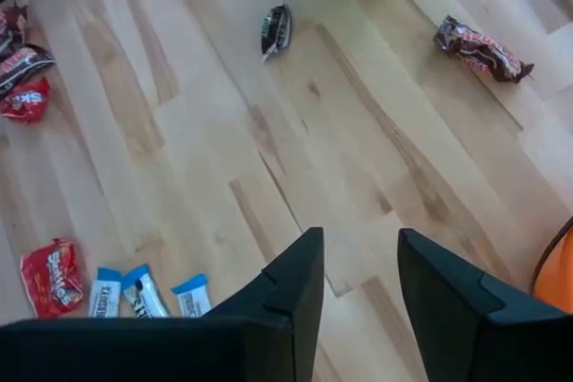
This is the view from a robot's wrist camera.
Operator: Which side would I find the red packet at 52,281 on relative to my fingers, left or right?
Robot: left
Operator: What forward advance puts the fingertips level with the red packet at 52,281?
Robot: 0.197 metres
